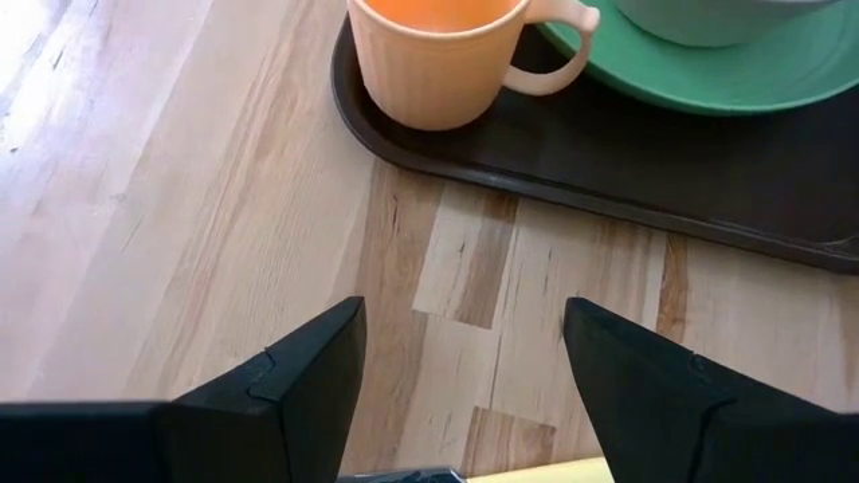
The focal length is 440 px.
**Question:** To make space for a caption beside the cup at (434,44), away from the mug at (693,22), should the image be padded on the right or left edge?
**Answer:** Left.

**Question:** Should an alarm that triggers when the mug at (693,22) is right of the gripper in the camera view stay silent?
**Answer:** No.

